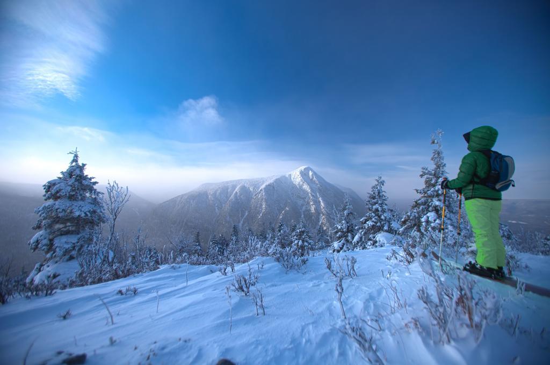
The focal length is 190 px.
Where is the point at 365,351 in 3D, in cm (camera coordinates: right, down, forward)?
(69, 128, 147)

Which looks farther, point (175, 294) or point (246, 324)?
point (175, 294)

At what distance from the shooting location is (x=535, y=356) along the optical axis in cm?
138

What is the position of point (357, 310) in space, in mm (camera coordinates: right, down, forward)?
(1009, 1564, 2369)

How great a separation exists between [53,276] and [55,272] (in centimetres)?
78

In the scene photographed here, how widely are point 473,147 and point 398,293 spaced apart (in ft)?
9.43

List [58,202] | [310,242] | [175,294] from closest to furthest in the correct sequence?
[175,294] < [58,202] < [310,242]

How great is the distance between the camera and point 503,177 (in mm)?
3072

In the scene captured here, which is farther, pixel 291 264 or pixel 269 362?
pixel 291 264

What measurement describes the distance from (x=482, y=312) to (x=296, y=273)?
3281mm

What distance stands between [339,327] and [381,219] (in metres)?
17.5

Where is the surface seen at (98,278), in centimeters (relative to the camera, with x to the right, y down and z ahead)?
(-453, 247, 497)

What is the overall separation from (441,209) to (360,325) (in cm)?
1522

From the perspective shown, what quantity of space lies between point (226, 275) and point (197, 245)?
3386 centimetres

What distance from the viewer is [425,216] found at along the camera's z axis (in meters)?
13.0

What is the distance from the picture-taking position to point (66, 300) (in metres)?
3.06

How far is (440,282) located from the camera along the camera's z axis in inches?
71.1

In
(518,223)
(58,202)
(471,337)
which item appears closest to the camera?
(471,337)

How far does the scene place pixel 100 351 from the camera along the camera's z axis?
167cm

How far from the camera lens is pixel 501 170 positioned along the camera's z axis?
307 cm

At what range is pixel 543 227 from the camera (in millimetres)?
61062

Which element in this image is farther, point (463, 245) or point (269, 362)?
point (463, 245)

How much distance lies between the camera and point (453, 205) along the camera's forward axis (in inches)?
565
